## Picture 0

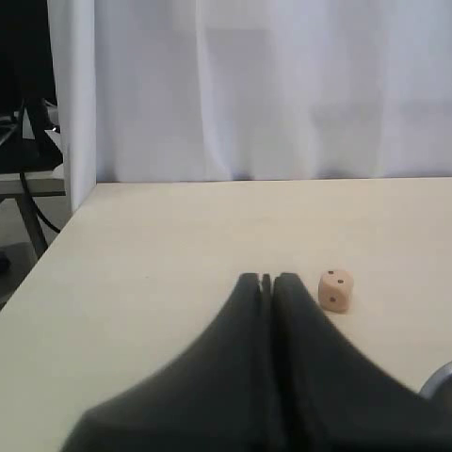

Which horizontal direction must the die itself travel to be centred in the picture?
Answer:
Left.
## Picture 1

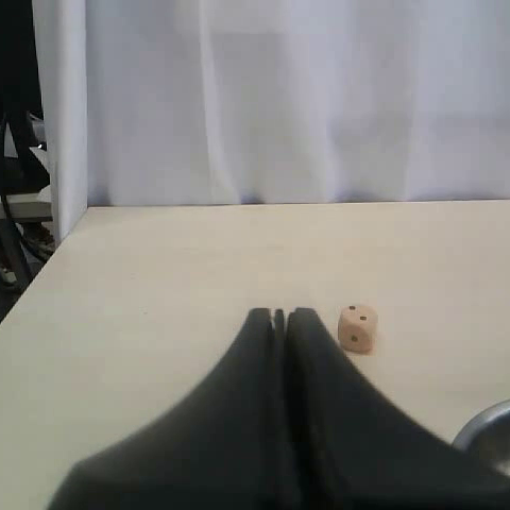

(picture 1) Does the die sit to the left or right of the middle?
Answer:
Right.
